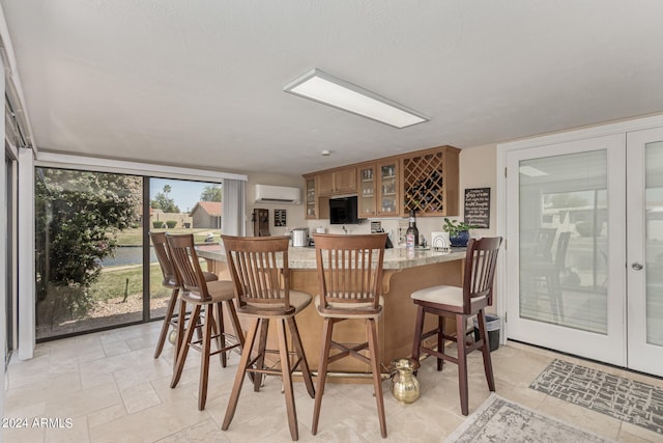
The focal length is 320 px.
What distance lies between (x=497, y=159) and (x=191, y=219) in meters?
4.05

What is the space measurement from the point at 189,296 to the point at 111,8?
181cm

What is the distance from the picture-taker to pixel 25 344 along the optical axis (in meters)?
3.07

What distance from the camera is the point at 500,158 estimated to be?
3.50 m

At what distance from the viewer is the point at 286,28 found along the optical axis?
1.46 metres

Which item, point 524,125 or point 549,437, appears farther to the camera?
point 524,125

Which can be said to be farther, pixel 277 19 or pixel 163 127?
pixel 163 127

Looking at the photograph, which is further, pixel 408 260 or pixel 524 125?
pixel 524 125

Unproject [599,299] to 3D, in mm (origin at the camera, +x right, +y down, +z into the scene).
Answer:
(2461, 714, 2961)

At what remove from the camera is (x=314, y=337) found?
8.58 feet

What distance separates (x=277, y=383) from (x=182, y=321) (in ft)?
3.17

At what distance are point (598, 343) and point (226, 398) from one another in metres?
3.26

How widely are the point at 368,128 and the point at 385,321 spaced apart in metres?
1.73

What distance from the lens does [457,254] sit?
121 inches

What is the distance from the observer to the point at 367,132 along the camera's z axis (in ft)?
10.3

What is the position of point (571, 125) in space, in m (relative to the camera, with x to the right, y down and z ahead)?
(2.18, -0.88, 2.93)

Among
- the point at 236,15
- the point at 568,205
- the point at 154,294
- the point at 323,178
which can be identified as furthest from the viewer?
the point at 323,178

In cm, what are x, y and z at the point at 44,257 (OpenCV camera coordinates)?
(-323, 41, 362)

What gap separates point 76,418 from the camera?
2115mm

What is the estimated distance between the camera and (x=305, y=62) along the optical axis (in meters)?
1.78

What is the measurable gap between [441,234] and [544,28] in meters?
2.25

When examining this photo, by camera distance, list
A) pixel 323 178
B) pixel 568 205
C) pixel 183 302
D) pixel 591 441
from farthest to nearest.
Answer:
pixel 323 178 → pixel 568 205 → pixel 183 302 → pixel 591 441

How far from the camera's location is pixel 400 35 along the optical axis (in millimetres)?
1526
